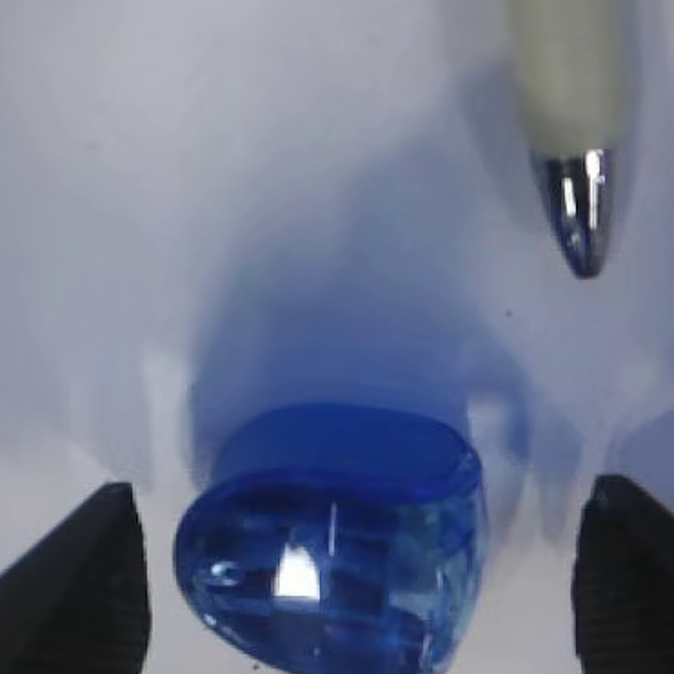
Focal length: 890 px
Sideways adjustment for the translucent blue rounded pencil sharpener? Left by 0.3 centimeters.
